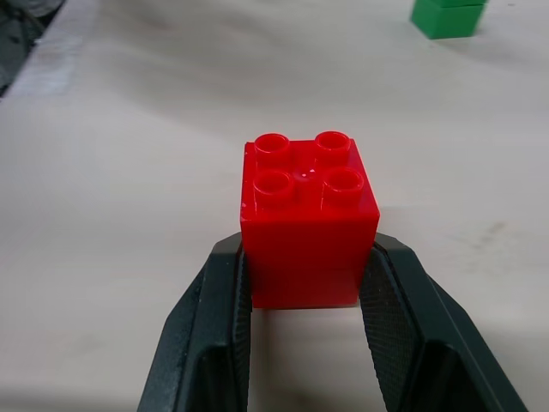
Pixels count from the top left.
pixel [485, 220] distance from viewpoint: 4.6 inches
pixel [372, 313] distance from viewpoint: 3.2 inches
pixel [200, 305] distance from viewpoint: 2.5 inches
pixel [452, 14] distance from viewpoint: 7.9 inches
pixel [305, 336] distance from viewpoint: 3.6 inches
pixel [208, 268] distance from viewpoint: 2.9 inches
